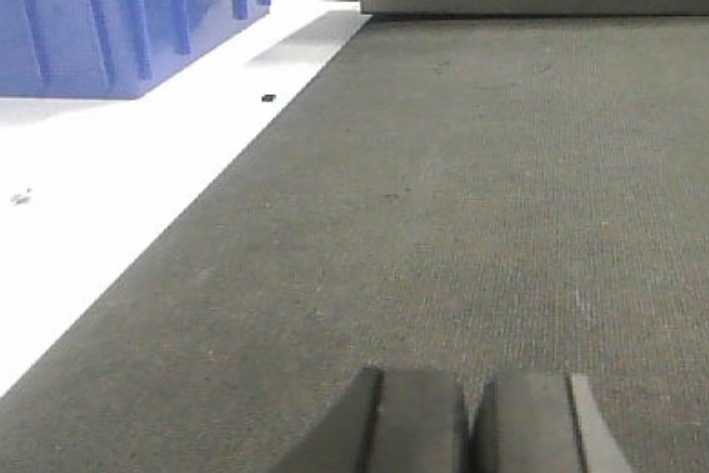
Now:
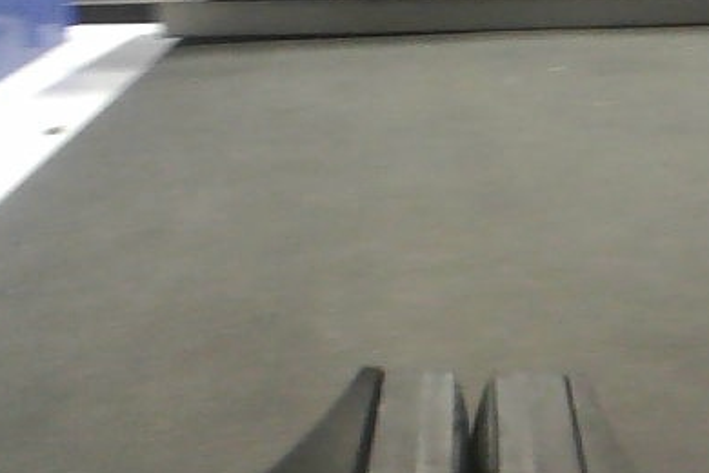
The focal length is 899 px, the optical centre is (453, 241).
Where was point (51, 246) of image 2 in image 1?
[292, 206]
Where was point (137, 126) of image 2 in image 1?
[348, 97]
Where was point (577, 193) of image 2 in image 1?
out of view
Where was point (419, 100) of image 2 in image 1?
[625, 83]
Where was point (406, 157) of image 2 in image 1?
[623, 138]
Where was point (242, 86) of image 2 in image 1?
[443, 63]
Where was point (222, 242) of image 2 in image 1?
[453, 213]
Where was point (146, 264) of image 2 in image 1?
[384, 229]
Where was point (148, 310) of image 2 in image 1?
[395, 273]
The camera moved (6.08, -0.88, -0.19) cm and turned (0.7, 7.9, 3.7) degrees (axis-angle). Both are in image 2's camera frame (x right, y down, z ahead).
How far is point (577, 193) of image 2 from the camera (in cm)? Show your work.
In image 1: out of view, so can't triangulate
Estimated depth ≈ 57.7 cm
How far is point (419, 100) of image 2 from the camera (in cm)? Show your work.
In image 1: (625, 83)
Lens distortion: small
Without the rotation = (625, 83) rotated by (-0.7, -7.9, -3.7) degrees = (489, 90)
Parallax in x = 489 - 419 = 70 px
Pixels from centre = 489 - 453 = 36 px
Depth = (focal length × move right - pixels from centre × move ahead) / parallax = (899 × 6.08 - 36 × (-0.19)) / 70 = (5465.92 - (-6.84)) / 70 = 5472.76 / 70 = 78.2 cm
